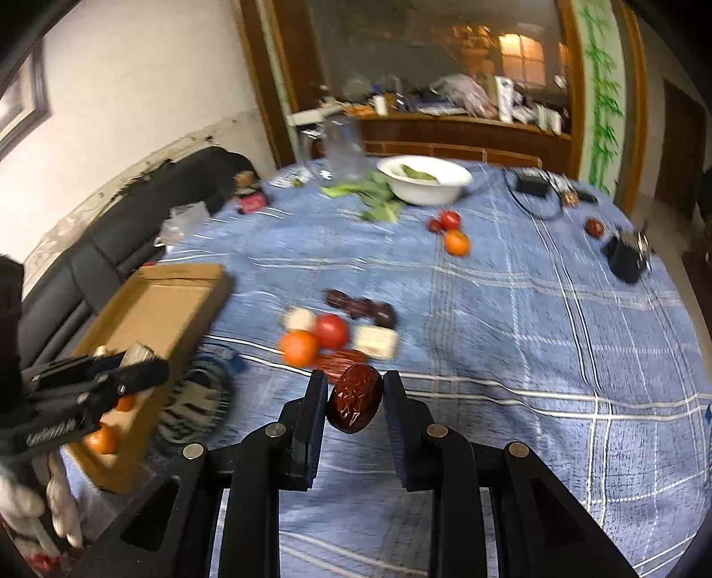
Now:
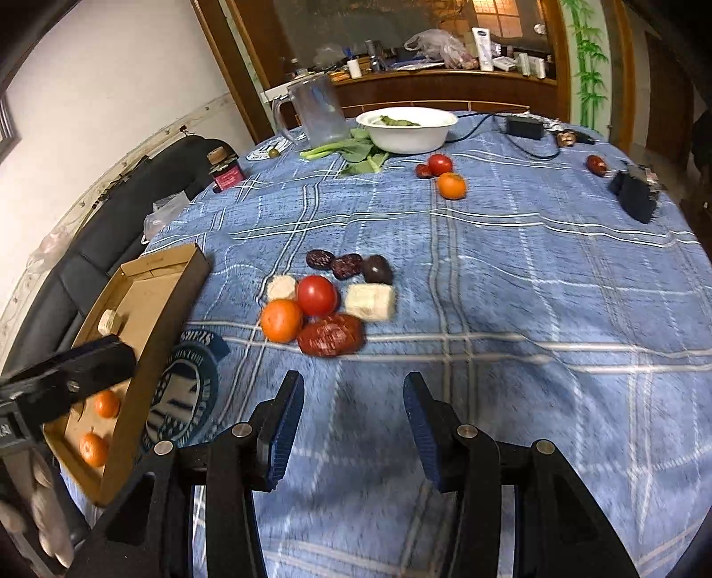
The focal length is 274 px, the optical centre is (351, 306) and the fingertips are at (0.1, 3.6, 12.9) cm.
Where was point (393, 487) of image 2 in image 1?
[381, 493]
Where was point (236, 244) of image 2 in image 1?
[258, 271]
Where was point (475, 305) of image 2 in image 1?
[462, 354]
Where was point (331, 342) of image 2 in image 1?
[340, 372]
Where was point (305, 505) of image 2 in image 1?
[305, 503]
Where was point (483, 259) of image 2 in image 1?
[474, 315]
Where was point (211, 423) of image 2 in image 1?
[228, 429]
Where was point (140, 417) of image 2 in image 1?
[153, 415]
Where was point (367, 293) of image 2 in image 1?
[374, 335]
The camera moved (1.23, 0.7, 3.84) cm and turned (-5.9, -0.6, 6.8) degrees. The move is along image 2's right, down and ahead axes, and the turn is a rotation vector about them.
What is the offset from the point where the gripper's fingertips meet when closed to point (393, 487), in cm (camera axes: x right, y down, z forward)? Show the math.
Same point in image 1: (381, 493)
Lens distortion: too large to triangulate
Depth ≈ 12.4 cm
Right of the camera ≈ 2.2 cm
Down from the camera ≈ 9.9 cm
Offset = (right, down, depth) - fingertips = (2.2, 9.9, 12.4) - (0.1, 3.6, 12.9) = (2.1, 6.3, -0.5) cm
Would the fingertips close on that exact spot? no
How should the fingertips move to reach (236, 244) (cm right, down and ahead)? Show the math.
Same point in image 1: (258, 271)
Lens distortion: too large to triangulate
Depth ≈ 30.3 cm
Right of the camera ≈ -13.9 cm
Down from the camera ≈ -7.4 cm
Offset = (right, down, depth) - fingertips = (-13.9, -7.4, 30.3) - (0.1, 3.6, 12.9) = (-14.0, -11.0, 17.4) cm
Would the fingertips close on that exact spot? no
